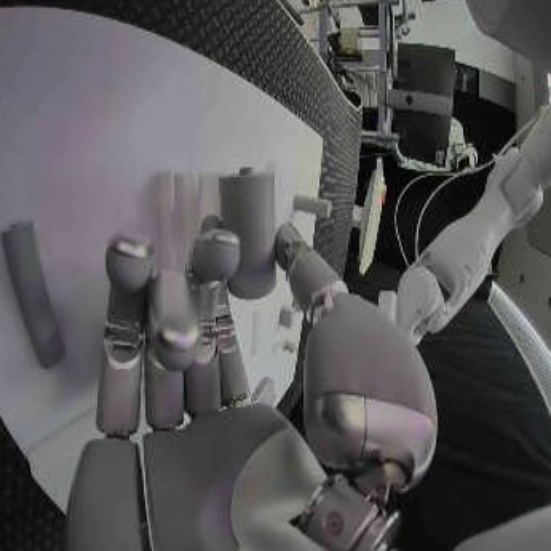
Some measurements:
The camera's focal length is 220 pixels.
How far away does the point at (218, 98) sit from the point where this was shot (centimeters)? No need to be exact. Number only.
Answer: 12
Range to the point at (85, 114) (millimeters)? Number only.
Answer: 61
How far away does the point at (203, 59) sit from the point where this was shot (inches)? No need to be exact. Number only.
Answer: 4
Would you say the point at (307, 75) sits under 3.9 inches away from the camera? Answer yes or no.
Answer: no
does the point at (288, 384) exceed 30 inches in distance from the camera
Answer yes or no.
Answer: no
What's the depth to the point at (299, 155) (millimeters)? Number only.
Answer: 244
